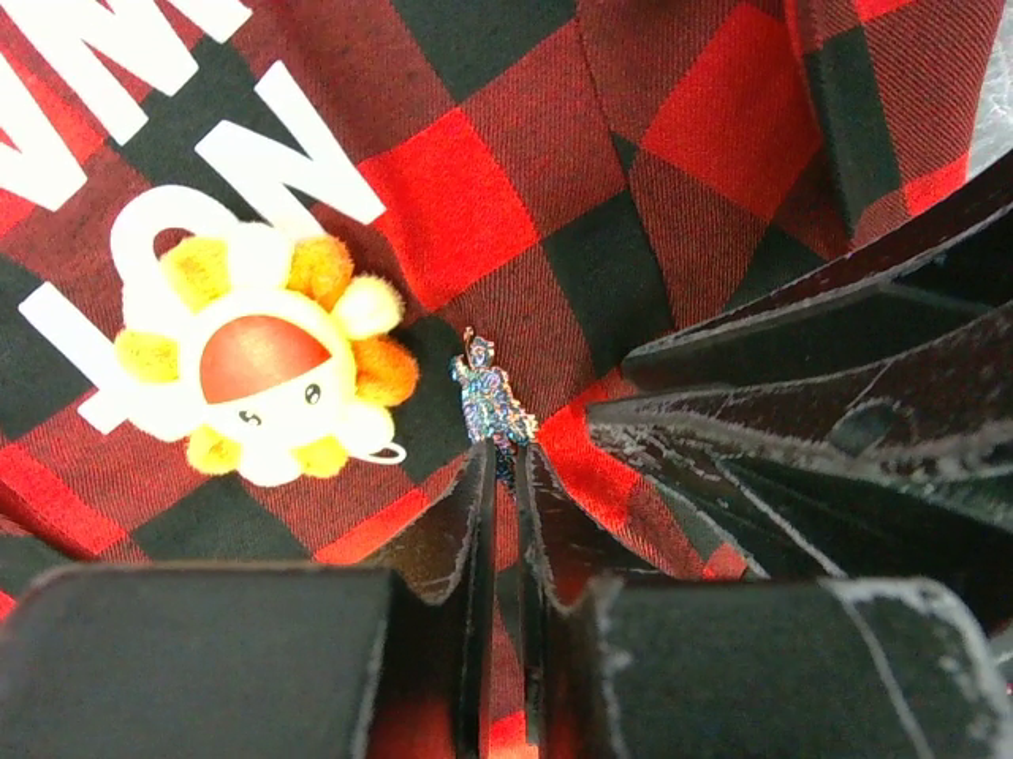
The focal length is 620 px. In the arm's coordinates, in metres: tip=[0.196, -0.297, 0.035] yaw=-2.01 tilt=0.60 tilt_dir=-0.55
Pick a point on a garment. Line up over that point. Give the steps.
Garment: at (595, 173)
Going straight down, the gripper lands at: (505, 444)
Offset right in the picture ≈ 0.023 m
Offset up in the picture ≈ 0.067 m
Picture right, in the arm's axes = (cos(yaw), sin(yaw)) = (cos(-2.01), sin(-2.01)) = (-0.425, -0.905)
Picture up, in the arm's axes = (-sin(yaw), cos(yaw)) = (0.905, -0.425)
Move = offset right × picture right + offset up × picture up = 0.023 × (-0.425, -0.905) + 0.067 × (0.905, -0.425) = (0.051, -0.049) m
Goal = tip + move = (0.196, -0.297) + (0.051, -0.049) = (0.247, -0.346) m
Distance to move = √(0.051² + (-0.049)²) = 0.071 m
Lined up before moving (within 0.02 m)? 0.071 ≥ 0.02, so no
